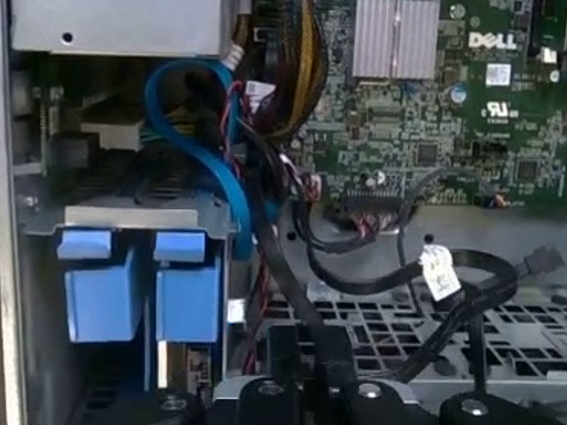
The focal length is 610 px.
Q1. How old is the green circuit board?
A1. Can't tell from the photo.

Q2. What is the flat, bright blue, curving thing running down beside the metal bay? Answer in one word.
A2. Cable

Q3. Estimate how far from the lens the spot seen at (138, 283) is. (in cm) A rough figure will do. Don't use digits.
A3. twenty-one centimetres

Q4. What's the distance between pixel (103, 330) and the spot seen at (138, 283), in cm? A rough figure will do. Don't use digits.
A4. two centimetres

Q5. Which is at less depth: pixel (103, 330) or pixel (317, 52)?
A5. pixel (103, 330)

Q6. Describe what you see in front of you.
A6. You are looking into an open computer case, with a green Dell circuit board and a silver heatsink at the upper right. Two blue plastic parts sit in a metal bay on the left, and bundles of black and coloured cables run through the middle. Below the board is a perforated metal panel, and dark gripper parts show along the bottom edge.

